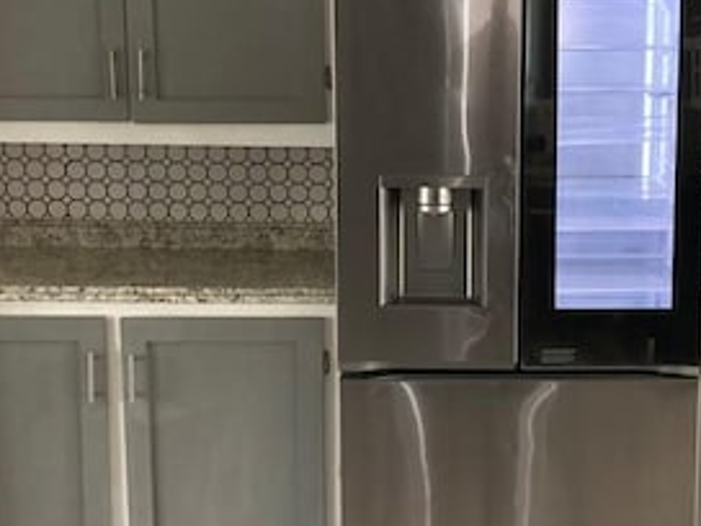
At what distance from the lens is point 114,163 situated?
3653 mm

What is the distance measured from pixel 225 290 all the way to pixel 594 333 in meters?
0.91

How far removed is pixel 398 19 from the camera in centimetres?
274

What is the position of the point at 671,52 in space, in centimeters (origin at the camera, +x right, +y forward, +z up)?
(72, 270, 47)

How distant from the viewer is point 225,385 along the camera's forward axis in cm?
314

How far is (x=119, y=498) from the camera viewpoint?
3235 mm

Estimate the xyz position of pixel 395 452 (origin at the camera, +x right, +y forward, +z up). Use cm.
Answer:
(11, 295, -45)

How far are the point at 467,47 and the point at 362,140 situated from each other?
0.31 m

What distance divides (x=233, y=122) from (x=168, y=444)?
2.74 feet

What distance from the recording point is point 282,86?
3199 millimetres

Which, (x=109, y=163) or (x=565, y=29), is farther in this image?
(x=109, y=163)

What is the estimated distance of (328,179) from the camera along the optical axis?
141 inches

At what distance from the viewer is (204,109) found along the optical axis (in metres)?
3.24

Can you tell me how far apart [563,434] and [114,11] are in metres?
1.54

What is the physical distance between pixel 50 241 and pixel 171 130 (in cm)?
65

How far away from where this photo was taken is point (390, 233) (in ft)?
9.34

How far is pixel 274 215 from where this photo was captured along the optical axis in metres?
3.64

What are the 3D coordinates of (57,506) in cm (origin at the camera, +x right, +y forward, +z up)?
(-73, 325, -62)

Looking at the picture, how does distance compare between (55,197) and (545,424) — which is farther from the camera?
(55,197)

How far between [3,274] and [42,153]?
0.52m

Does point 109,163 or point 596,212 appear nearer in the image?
point 596,212
